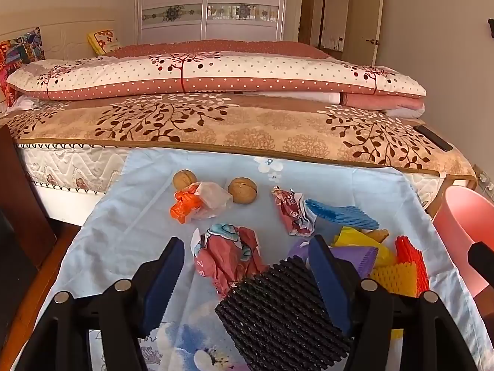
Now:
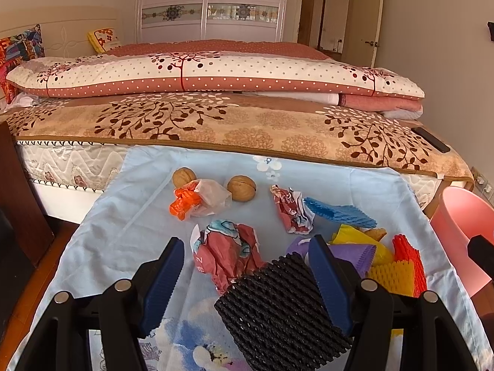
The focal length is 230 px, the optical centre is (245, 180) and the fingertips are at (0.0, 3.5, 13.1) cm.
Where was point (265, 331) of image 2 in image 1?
[266, 335]
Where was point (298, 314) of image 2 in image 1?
[300, 318]
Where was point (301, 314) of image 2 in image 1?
[303, 318]
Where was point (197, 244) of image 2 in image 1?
[198, 248]
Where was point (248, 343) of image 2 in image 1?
[249, 348]
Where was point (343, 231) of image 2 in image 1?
[345, 233]
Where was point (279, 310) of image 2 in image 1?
[280, 314]
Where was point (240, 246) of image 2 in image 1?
[240, 250]
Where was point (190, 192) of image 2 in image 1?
[191, 195]
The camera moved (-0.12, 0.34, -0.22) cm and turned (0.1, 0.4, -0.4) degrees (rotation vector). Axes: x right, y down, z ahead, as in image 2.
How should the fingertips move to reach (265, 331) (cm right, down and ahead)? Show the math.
Match in image 1: (266, 335)
Lens distortion: too large to triangulate
Estimated depth ≈ 14.3 cm
Right of the camera ≈ 1.4 cm
Down from the camera ≈ 11.1 cm
From the fingertips = (right, down, depth) - fingertips = (1.4, 11.1, 14.3) - (0.0, 3.5, 13.1) = (1.4, 7.6, 1.2) cm
Would closing now pinch that exact spot? no
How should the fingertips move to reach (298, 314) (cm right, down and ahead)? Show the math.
Match in image 1: (300, 318)
Lens distortion: too large to triangulate
Estimated depth ≈ 14.6 cm
Right of the camera ≈ 3.9 cm
Down from the camera ≈ 9.9 cm
From the fingertips = (right, down, depth) - fingertips = (3.9, 9.9, 14.6) - (0.0, 3.5, 13.1) = (3.9, 6.4, 1.5) cm
Would closing now pinch that exact spot? no
